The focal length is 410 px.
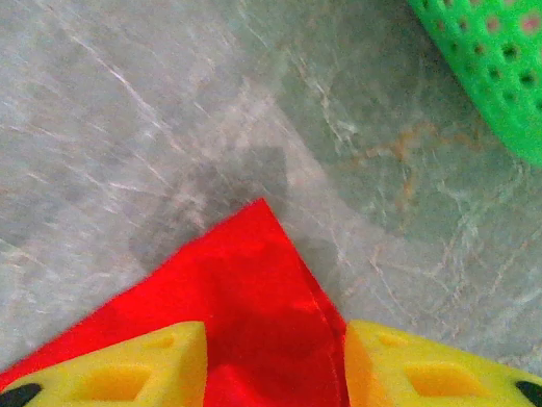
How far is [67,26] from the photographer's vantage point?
0.407 feet

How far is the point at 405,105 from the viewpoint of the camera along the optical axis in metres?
0.133

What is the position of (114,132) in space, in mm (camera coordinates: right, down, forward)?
(-49, -22, 127)

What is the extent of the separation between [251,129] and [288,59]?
0.026 metres

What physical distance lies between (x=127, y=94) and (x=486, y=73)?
104 millimetres

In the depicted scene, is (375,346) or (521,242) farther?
(521,242)

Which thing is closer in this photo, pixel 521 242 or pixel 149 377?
pixel 149 377

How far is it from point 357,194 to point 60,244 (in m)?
0.095

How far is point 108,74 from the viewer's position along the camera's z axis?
126 millimetres

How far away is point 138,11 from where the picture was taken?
0.411ft

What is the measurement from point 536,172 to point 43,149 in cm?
16.2

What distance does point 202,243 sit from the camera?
130 millimetres

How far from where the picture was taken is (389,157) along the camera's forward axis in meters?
0.133

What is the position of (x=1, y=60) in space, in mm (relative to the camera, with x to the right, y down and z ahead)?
(-83, -44, 123)

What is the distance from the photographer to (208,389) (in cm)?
13.2

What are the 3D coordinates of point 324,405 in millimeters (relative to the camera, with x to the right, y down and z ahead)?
(17, 65, 133)

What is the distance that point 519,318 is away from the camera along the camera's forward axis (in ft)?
0.458

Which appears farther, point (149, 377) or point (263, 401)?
point (263, 401)

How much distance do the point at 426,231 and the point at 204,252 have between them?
0.241 feet

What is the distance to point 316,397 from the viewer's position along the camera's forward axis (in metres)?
0.133

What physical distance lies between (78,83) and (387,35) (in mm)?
100
